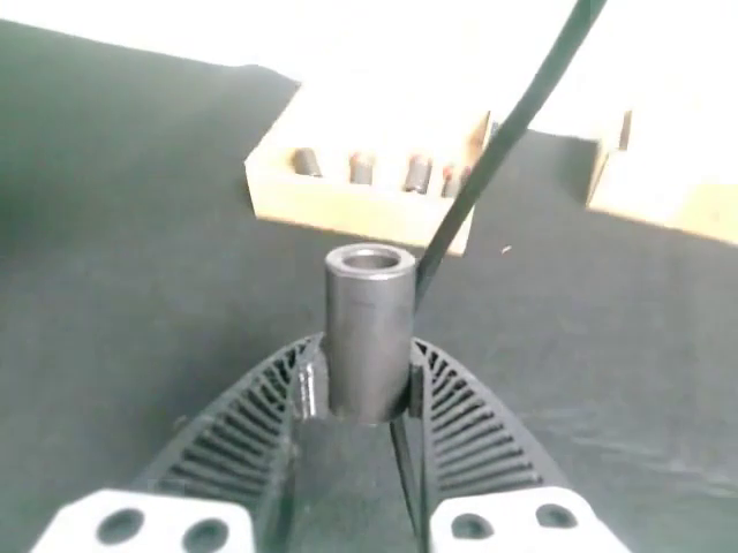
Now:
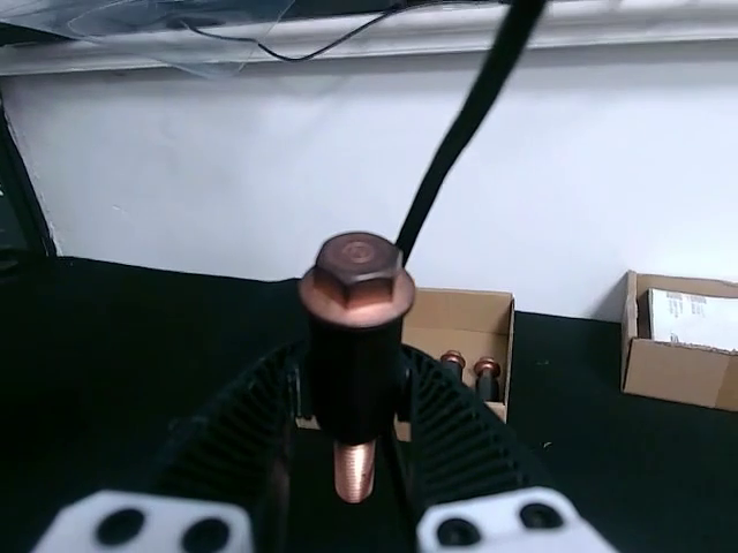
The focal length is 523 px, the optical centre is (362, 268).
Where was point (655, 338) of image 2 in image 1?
[632, 154]
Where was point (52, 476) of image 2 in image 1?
out of view
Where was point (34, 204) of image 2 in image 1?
out of view
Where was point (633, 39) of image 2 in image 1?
out of view
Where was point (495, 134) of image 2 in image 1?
out of view
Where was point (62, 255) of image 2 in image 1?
out of view
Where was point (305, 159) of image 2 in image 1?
out of view
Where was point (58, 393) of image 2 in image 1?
out of view
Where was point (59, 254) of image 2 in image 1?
out of view
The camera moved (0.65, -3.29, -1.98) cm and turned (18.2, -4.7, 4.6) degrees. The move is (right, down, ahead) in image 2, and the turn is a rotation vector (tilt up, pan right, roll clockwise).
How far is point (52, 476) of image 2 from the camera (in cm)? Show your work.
Same point in image 1: out of view, so can't triangulate
Depth by eye ~ 42.8 cm
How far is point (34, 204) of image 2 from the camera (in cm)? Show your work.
Same point in image 1: out of view, so can't triangulate
Depth by eye ~ 78.9 cm
